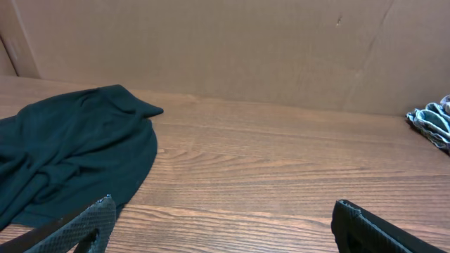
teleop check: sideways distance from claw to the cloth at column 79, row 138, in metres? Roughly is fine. left 0.24 m
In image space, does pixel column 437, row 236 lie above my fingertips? no
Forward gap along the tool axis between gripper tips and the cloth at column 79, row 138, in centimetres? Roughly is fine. approx. 26 cm
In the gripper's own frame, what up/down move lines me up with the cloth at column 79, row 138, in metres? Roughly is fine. down 0.11 m
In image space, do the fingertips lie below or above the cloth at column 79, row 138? below
